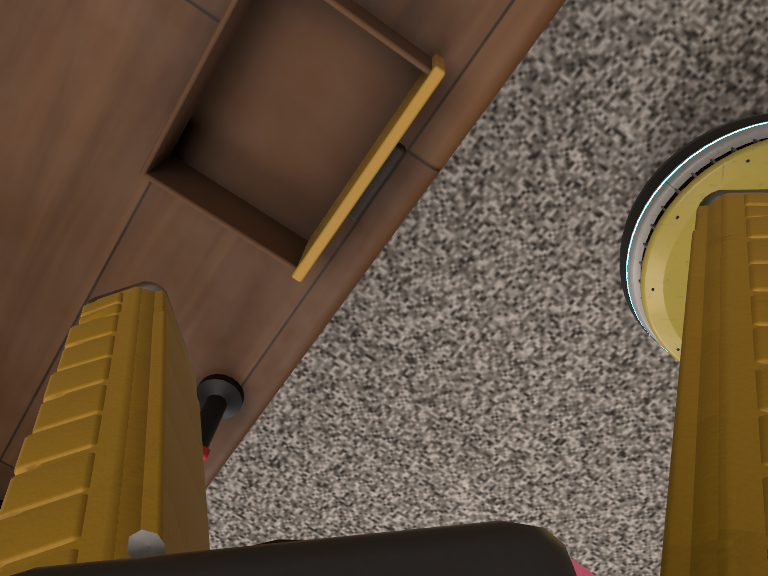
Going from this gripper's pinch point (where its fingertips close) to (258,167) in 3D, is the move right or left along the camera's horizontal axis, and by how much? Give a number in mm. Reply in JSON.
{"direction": "left", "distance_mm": 99}

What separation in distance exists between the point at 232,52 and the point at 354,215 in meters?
0.135

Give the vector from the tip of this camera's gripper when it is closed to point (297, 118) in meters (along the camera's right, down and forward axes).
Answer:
(-0.069, -0.117, 0.313)

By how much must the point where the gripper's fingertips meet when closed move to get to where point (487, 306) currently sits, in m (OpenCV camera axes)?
(0.210, 0.039, 1.329)

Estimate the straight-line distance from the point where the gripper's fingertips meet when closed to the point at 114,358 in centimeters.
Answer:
7.2

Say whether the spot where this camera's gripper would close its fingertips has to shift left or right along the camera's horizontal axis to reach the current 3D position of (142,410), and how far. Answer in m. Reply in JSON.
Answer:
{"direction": "left", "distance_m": 0.050}

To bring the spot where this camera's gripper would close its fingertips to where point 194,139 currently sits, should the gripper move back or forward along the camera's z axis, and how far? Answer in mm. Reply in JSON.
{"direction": "forward", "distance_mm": 323}

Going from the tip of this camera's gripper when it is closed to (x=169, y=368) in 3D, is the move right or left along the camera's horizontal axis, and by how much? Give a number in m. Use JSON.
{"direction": "left", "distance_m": 0.052}

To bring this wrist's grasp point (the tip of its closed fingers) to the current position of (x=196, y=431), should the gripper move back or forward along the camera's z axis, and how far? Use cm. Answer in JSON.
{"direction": "back", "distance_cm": 2.2}

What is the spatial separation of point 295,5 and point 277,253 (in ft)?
0.525

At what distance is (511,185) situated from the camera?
1381mm

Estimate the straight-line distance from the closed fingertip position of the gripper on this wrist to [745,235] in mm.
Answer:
70

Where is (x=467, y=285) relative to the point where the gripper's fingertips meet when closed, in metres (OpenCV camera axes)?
(0.165, -0.006, 1.310)

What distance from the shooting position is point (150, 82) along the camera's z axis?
483mm

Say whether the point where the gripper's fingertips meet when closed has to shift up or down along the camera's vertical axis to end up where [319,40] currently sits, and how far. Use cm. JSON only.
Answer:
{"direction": "up", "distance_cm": 16.2}

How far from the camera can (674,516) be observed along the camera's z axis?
76 mm

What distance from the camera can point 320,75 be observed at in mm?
469

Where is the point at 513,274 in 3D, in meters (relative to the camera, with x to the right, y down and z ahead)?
(0.269, -0.028, 1.462)

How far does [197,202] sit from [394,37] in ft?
0.540

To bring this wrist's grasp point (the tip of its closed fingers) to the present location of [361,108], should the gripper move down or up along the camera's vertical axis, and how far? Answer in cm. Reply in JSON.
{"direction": "up", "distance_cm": 12.2}
